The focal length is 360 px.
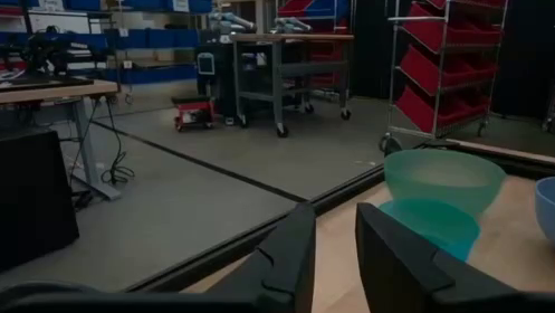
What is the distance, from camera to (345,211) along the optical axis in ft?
1.714

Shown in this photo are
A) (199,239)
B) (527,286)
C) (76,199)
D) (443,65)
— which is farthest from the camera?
(443,65)

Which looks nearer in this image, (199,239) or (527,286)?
(527,286)

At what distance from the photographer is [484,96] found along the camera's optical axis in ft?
9.867

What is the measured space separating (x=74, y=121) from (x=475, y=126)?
3142mm

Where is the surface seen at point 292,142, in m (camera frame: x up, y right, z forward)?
(0.122, 0.133, 3.171)

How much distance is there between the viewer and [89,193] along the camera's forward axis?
2.217m

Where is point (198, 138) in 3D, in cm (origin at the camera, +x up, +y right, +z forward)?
(17.0, -72.4, 341.4)

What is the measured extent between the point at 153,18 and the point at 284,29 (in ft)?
5.104

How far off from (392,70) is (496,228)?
276.1 centimetres

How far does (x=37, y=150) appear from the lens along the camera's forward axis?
1.691m

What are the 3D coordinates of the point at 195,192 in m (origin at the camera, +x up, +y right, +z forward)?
(-0.228, -0.505, 2.314)

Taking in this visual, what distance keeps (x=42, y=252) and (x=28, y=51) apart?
3.585ft

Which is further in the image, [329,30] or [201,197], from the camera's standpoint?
[329,30]

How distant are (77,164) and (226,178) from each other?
37.77 inches

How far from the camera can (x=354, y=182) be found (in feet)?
1.951

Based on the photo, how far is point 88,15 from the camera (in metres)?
3.799

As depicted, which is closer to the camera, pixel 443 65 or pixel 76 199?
pixel 76 199

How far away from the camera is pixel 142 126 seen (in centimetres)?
385.8

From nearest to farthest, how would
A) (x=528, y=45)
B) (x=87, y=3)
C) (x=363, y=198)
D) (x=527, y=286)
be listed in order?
(x=527, y=286)
(x=363, y=198)
(x=528, y=45)
(x=87, y=3)

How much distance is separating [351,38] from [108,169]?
243.8 centimetres

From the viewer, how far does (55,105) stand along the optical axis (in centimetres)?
202.8

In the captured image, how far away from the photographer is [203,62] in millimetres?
3726
